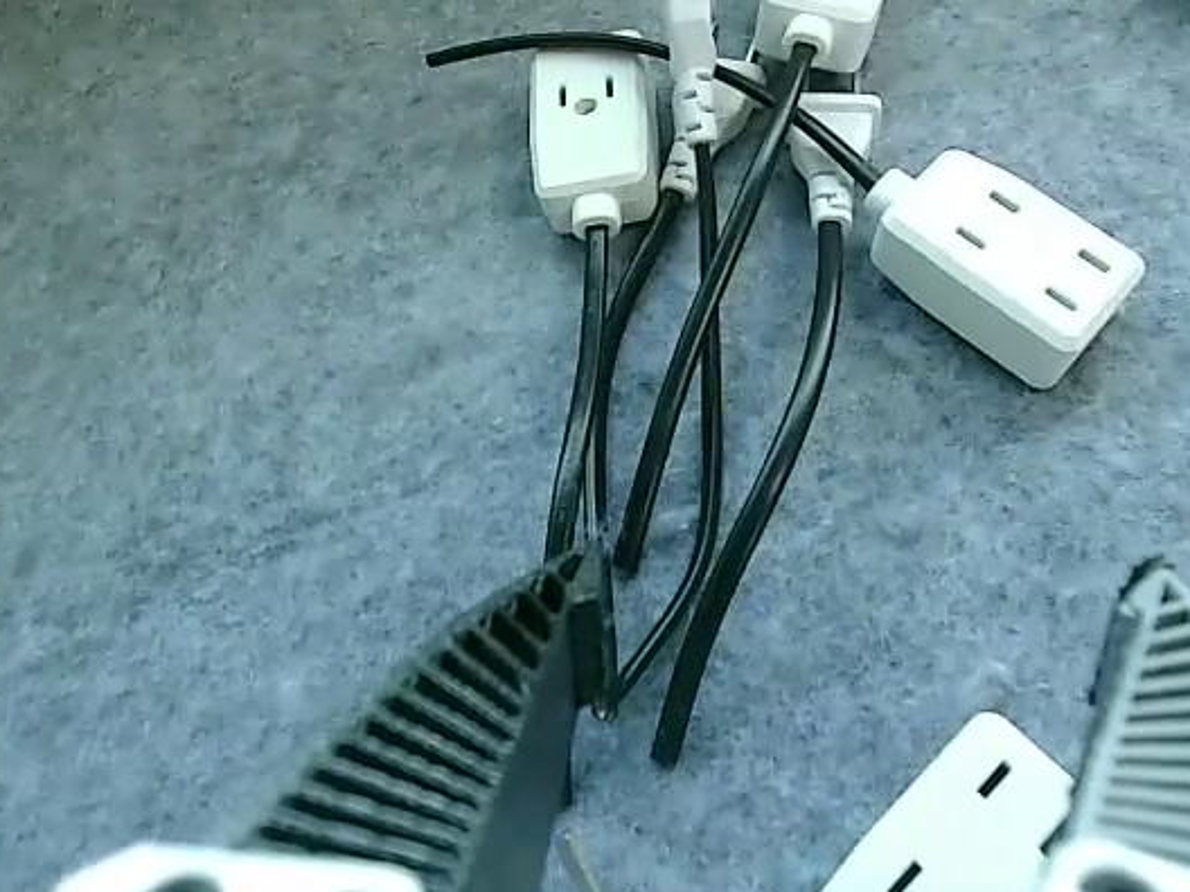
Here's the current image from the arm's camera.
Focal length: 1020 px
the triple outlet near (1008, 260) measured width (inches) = 1.3
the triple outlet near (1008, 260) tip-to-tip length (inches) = 2.2
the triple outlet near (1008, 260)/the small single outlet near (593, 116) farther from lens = small single outlet
